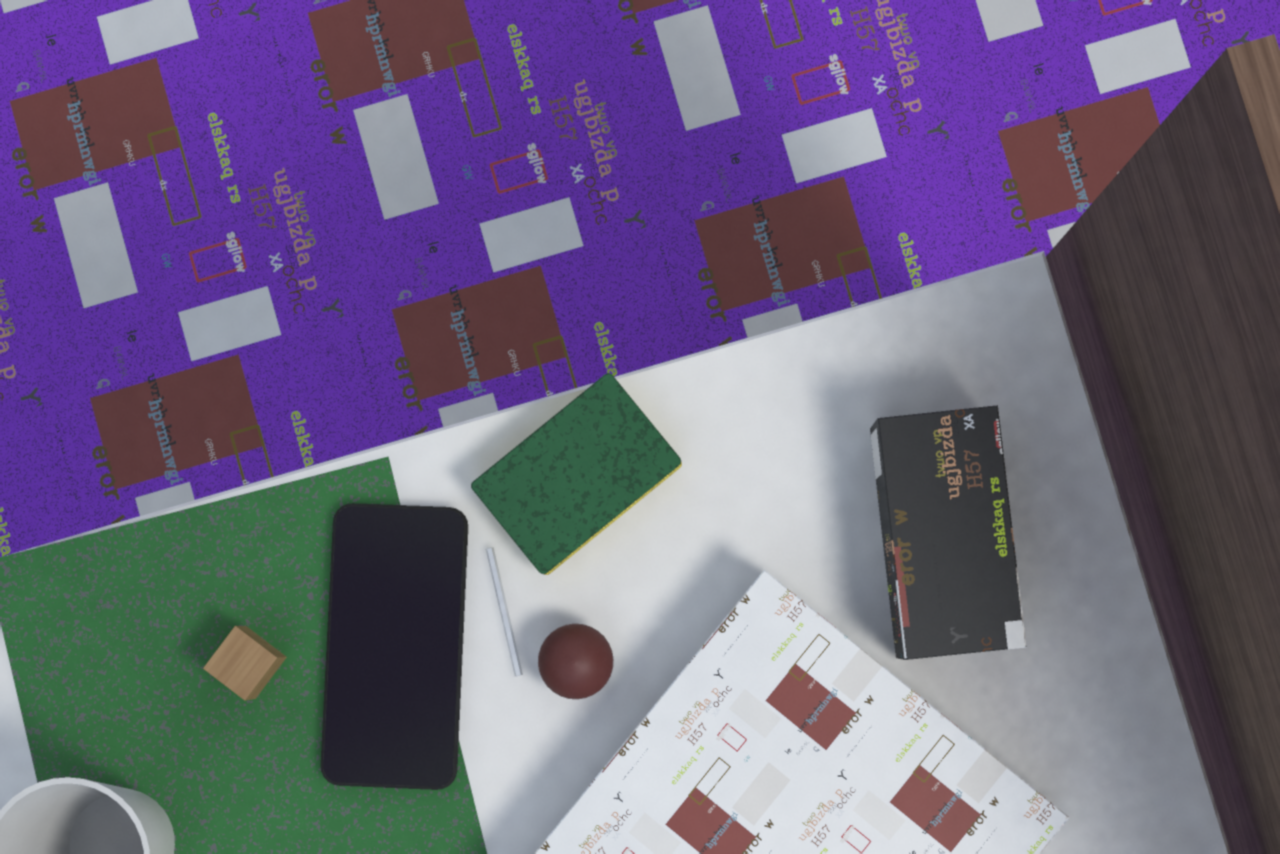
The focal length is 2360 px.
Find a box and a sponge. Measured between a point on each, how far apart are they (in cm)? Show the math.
Box: at (947, 533), depth: about 127.9 cm
Sponge: at (576, 474), depth: about 133.1 cm
Offset across the image: about 20.5 cm
Depth offset = 133.1 - 127.9 = 5.2 cm
Total distance = sqrt(offset across the image^2 + depth offset^2) = sqrt(20.5^2 + 5.2^2) = 21.1 cm
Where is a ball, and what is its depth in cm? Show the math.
Location: (575, 661)
Edges: (549, 634), (602, 687)
Apparent size = sqrt((602 - 549)^2 + (687 - 634)^2) = 75 px
True size: about 4.2 cm
Depth = focal length * true size / apparent size = 2360 * 4.2 / 75 = 132.2 cm
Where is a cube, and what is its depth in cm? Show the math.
Location: (245, 662)
Edges: (221, 644), (268, 680)
Apparent size = sqrt((268 - 221)^2 + (680 - 644)^2) = 59 px
True size: about 3.3 cm
Depth = focal length * true size / apparent size = 2360 * 3.3 / 59 = 132.0 cm
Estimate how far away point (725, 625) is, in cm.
129.8
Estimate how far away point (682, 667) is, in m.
1.35
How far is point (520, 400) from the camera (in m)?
2.09
